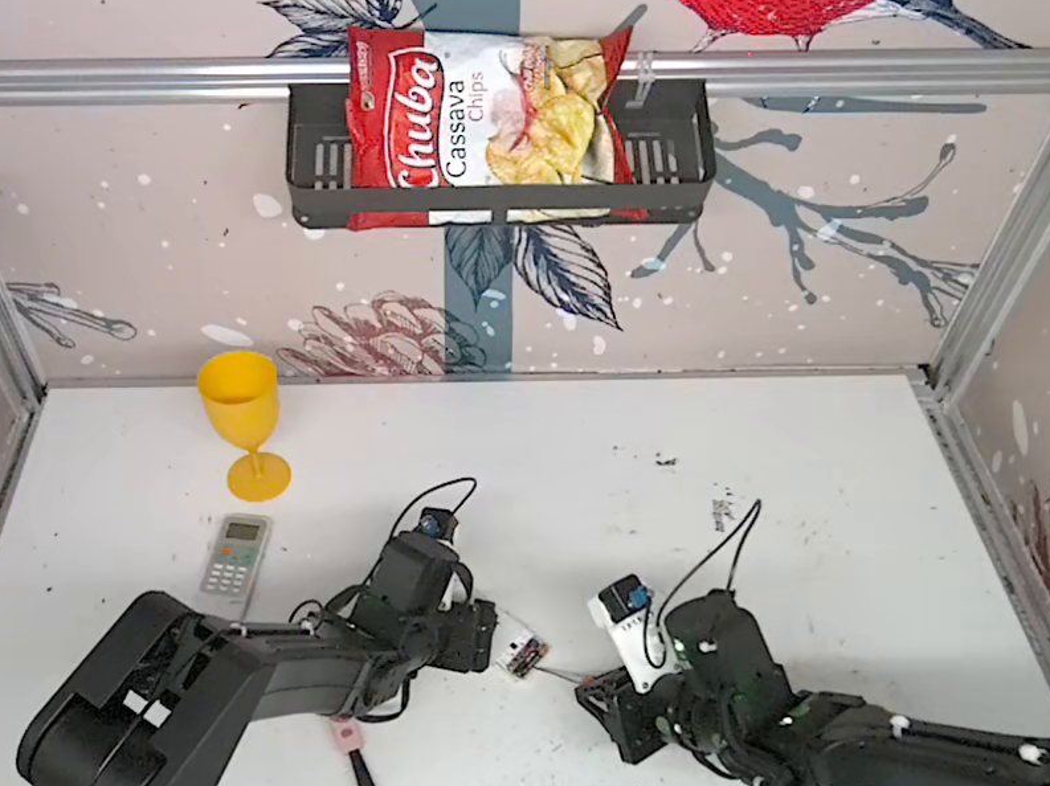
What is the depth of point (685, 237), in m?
1.141
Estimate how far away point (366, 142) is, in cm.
90.2
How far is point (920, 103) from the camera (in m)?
1.006
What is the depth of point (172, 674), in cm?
57.0
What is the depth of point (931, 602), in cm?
107.8
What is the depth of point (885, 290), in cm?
118.5
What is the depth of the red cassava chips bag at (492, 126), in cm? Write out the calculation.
Physical size ~ 16.3 cm
Edges: (487, 34), (498, 219)
Size in pixels = sqrt((498 - 487)**2 + (219 - 34)**2) = 185 px
Focal length ~ 960 px
Distance = focal length * physical size / size in pixels = 960 * 16.3 / 185 = 84.6 cm
